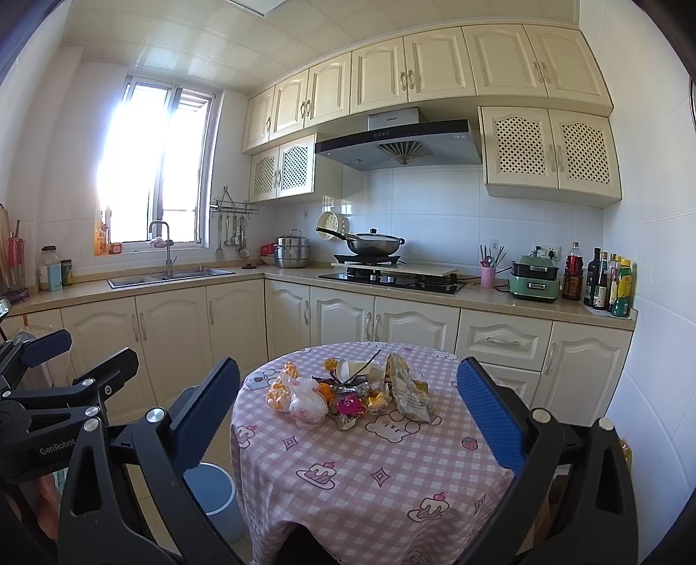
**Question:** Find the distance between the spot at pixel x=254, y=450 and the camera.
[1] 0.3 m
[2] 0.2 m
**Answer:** 1

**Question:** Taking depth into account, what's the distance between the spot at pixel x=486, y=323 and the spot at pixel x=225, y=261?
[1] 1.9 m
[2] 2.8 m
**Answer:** 1

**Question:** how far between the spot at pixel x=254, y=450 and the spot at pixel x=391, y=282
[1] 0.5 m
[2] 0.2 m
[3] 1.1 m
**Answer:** 3

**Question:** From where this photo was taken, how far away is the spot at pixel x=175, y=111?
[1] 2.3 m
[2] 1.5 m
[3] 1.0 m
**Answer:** 2

